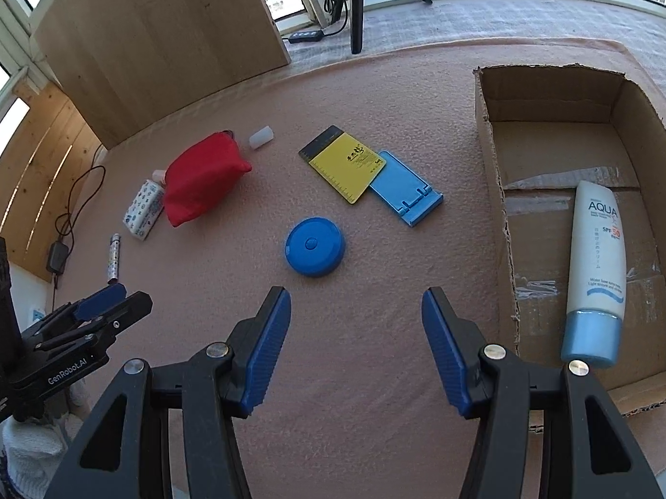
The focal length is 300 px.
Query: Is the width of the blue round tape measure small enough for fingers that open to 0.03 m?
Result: Nope.
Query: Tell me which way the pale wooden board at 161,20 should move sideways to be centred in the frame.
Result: Right.
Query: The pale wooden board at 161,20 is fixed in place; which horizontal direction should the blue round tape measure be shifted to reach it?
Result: Left.
